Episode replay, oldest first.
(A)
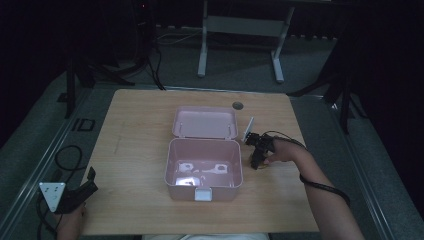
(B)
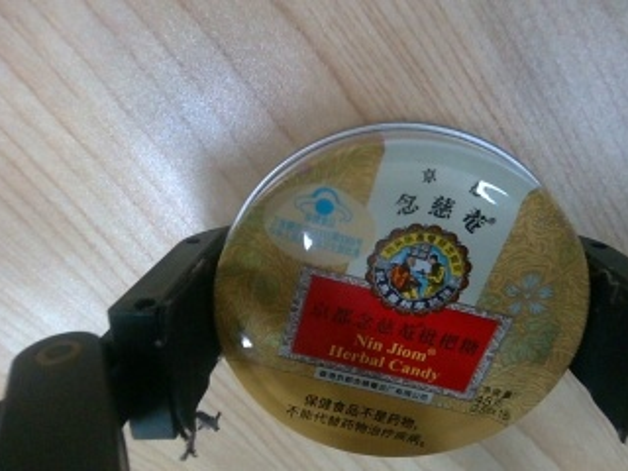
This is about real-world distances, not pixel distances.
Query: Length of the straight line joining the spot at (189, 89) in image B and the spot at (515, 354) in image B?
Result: 8 centimeters
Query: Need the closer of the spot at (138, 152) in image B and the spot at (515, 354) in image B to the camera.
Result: the spot at (515, 354) in image B
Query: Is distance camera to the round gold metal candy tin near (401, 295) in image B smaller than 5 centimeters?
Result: no
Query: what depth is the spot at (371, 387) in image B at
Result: 8 centimeters
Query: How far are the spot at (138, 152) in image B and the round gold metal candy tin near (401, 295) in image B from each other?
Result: 6 centimeters
